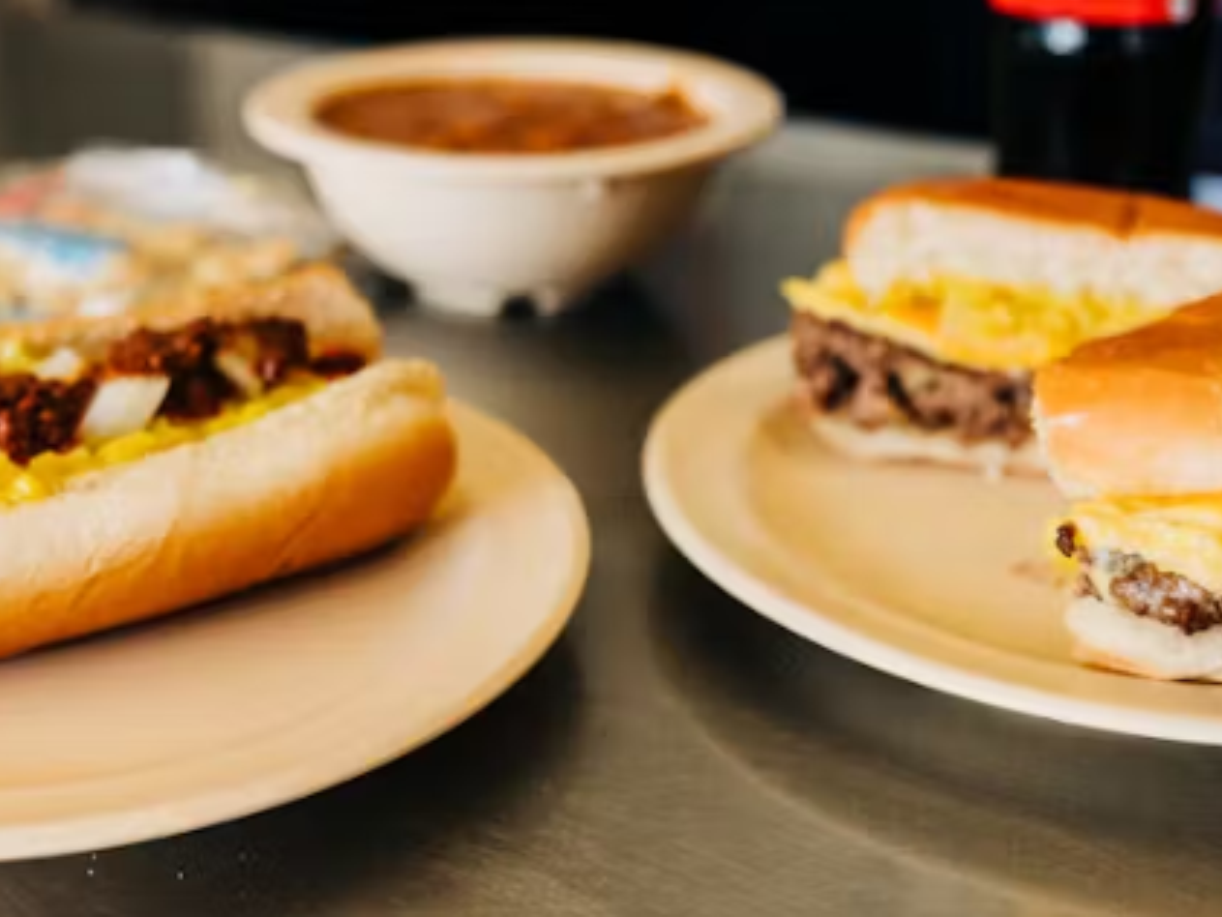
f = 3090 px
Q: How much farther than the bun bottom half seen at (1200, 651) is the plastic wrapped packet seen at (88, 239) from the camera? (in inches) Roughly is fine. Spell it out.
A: Eight inches
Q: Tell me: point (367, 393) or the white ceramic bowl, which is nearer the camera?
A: Point (367, 393)
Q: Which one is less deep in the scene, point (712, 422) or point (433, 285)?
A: Point (712, 422)
